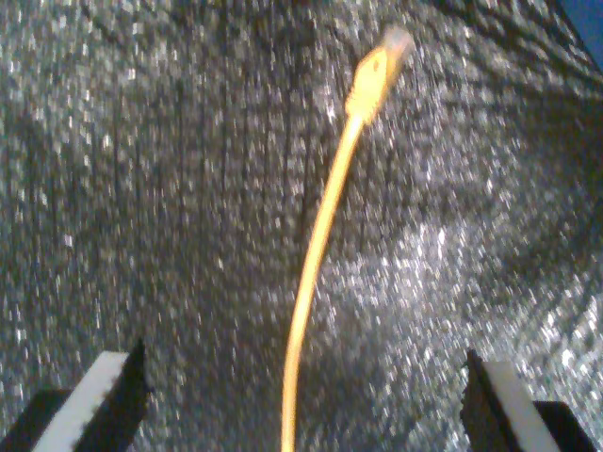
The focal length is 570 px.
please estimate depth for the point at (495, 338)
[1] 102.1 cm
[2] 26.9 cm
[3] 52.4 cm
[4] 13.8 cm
[2]
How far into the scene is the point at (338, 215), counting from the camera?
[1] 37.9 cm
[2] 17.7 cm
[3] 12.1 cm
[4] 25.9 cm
[4]
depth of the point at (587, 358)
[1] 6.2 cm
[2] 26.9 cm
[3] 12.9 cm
[2]
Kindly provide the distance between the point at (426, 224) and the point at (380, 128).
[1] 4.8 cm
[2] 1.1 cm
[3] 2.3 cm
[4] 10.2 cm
[1]
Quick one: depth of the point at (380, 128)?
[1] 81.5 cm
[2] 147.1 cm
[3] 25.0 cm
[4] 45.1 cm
[3]
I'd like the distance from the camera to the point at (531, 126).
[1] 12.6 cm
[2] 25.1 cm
[2]
